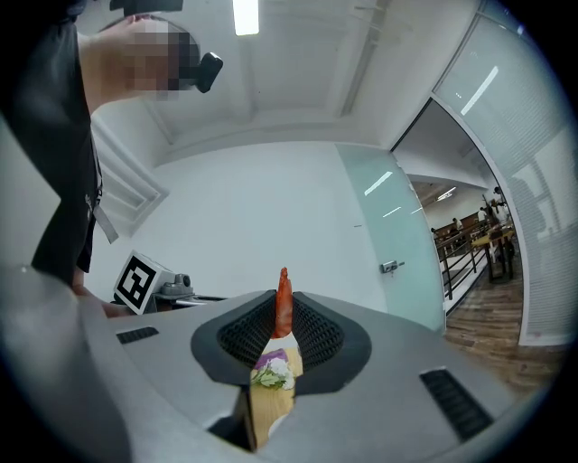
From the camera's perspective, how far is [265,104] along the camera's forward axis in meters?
1.646

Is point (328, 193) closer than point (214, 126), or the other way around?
point (328, 193)

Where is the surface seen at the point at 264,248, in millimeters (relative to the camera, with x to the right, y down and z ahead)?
(-177, 156, 1034)

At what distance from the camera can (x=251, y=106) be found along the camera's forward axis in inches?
62.24

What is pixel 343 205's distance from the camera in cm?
119.2

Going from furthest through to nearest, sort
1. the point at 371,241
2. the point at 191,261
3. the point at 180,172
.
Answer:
the point at 180,172 → the point at 371,241 → the point at 191,261

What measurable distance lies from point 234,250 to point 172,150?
1957 mm

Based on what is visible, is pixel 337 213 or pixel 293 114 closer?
pixel 337 213

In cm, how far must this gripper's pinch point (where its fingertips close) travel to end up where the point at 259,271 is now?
93.1

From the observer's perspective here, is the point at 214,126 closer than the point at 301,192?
No

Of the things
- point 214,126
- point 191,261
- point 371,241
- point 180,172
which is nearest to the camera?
point 191,261

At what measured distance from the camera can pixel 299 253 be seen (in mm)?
1035

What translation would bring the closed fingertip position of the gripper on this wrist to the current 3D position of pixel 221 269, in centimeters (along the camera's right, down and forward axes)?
(-49.3, 26.1, 85.8)

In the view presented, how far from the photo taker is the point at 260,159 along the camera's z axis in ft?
4.324

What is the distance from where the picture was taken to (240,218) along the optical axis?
3.611 feet

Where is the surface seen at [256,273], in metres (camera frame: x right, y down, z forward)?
(-0.223, 0.337, 0.970)

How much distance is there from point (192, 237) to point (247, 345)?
4.041 feet

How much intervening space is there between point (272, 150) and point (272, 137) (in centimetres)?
54.2

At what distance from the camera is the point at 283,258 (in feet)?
3.338

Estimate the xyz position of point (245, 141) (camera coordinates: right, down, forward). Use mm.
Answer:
(-574, -1183, 1648)

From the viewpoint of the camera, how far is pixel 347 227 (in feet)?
3.692

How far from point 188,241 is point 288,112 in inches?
88.59

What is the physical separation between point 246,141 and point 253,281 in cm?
175.4

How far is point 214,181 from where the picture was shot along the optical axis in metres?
1.212

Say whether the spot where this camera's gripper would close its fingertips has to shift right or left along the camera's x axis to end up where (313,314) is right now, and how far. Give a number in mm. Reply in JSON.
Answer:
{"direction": "right", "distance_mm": 24}

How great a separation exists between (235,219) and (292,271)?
625 millimetres

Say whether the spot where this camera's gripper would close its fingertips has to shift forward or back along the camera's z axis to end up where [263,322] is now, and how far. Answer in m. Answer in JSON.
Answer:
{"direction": "back", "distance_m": 0.018}
